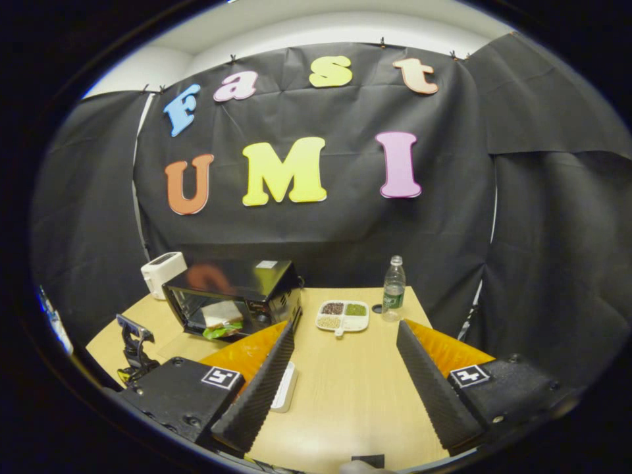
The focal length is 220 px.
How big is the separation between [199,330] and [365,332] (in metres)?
0.49

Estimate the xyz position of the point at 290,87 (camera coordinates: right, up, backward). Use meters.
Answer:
(-0.138, 0.739, -0.696)

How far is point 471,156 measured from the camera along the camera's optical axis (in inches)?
24.94

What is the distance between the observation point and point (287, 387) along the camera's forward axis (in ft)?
1.01

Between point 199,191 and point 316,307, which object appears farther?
point 199,191

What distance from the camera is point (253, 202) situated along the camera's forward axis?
84.1 cm

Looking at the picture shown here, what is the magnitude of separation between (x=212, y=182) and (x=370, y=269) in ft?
2.64

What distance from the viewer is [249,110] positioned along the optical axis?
74.2 centimetres

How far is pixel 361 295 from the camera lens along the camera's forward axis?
0.70 meters

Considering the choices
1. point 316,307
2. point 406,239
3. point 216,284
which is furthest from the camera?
point 406,239

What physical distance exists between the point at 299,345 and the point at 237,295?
0.22m

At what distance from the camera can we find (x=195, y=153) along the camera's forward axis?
805 mm

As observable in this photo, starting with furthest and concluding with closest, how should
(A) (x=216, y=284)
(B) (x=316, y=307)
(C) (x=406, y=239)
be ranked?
(C) (x=406, y=239) → (B) (x=316, y=307) → (A) (x=216, y=284)

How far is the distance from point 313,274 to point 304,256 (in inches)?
3.62

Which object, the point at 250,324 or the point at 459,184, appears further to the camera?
the point at 459,184

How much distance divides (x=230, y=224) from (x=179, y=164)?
46.3 cm

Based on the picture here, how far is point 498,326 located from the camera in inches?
22.72

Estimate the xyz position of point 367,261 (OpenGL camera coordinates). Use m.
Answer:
(0.205, -0.112, -0.820)

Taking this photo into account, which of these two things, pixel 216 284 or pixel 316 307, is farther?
pixel 316 307

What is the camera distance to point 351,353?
0.43m

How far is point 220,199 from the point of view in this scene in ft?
2.78

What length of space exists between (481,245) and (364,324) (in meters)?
0.66

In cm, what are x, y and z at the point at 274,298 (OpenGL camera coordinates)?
(-9.5, -15.4, -44.6)
